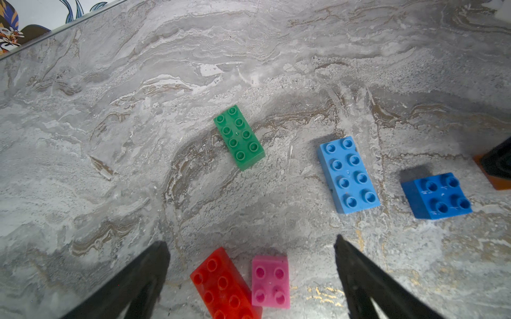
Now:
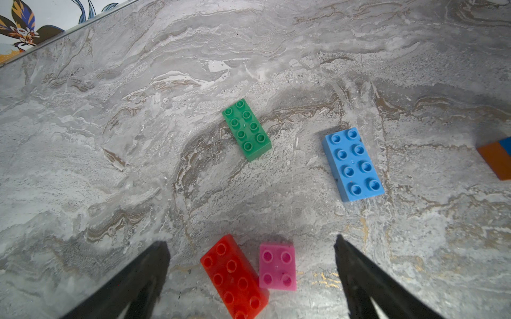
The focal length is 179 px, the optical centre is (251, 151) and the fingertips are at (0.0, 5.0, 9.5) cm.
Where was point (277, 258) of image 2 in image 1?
[270, 274]
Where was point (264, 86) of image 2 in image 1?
[258, 92]
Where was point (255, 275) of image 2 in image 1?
[247, 290]
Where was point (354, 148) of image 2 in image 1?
[350, 159]
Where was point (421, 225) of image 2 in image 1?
[417, 238]
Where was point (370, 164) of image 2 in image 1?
[365, 174]
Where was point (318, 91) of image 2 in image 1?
[312, 97]
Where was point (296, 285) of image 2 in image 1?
[290, 301]
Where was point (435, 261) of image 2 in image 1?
[431, 275]
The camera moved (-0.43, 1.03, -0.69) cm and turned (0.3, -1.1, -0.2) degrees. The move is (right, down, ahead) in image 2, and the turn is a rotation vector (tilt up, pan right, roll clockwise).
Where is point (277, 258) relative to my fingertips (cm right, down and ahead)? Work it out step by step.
Same point in image 1: (270, 274)
Lens distortion: small
Without the rotation = (270, 274) rotated by (-0.3, 1.1, 0.2) degrees = (273, 276)
Shift in y = 276 - 258 = 18 px
Pixels from centre = 276 - 151 = 125 px
Depth = (focal length · move down - pixels from centre · move ahead) / shift = (179 · 1.03 - 125 · (-0.69)) / 18 = (184.37 - (-86.25)) / 18 = 270.62 / 18 = 15.0 cm
Right of the camera ≈ 2.2 cm
Down from the camera ≈ 8.5 cm
Offset = (right, down, depth) - fingertips = (2.2, 8.5, 15.0) - (0.0, 5.0, 9.5) = (2.2, 3.5, 5.5) cm
Between the fingers? no
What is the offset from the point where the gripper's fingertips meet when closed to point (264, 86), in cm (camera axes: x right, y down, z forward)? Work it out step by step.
Same point in image 1: (258, 92)
Lens distortion: small
Without the rotation = (258, 92) rotated by (-0.3, 1.1, 0.2) degrees = (262, 93)
Shift in y = 93 - 86 = 7 px, too small to triangulate
Depth ≈ 23.7 cm
Right of the camera ≈ 1.7 cm
Down from the camera ≈ -8.0 cm
Offset = (right, down, depth) - fingertips = (1.7, -8.0, 23.7) - (0.0, 5.0, 9.5) = (1.7, -13.0, 14.2) cm
Between the fingers? no
